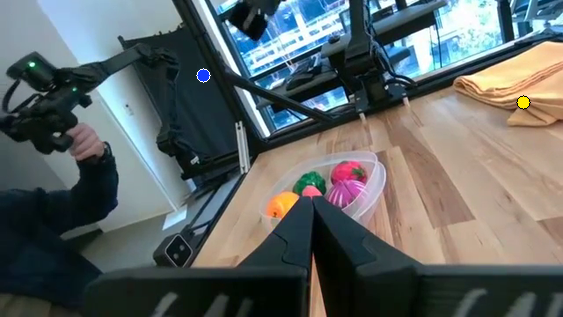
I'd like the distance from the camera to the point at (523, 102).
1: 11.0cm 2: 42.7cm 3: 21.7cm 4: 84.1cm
2
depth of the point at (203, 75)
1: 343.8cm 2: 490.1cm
1
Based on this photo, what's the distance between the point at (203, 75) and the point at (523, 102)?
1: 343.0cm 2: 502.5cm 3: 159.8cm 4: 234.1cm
1
